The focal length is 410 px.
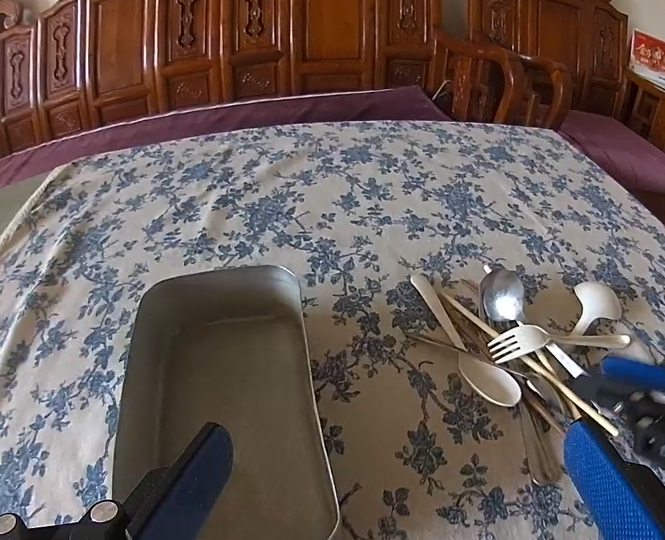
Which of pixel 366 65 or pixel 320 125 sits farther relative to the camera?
pixel 366 65

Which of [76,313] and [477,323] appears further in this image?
[76,313]

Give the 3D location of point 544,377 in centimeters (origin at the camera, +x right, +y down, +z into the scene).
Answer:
(15.9, 8.0, 27.3)

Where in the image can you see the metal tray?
(226, 422)

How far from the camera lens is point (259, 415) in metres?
0.266

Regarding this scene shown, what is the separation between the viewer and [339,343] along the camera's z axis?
0.316 m

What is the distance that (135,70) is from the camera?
1130mm

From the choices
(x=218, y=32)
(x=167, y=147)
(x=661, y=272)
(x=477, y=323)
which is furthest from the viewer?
(x=218, y=32)

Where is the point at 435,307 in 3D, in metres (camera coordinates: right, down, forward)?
(0.086, 0.031, 0.334)

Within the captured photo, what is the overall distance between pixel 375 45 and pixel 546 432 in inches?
49.26

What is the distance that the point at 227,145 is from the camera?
0.627m

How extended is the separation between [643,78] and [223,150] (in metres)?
1.562

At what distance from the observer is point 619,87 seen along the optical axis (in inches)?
47.91

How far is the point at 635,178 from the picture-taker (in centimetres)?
83.3

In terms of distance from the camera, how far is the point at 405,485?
22.5 centimetres

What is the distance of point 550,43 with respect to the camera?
1.175 m

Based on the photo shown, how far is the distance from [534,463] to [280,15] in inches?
52.15

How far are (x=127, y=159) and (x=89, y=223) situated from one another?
198mm

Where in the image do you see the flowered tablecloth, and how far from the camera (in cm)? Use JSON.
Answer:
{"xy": [266, 201], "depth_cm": 48.6}
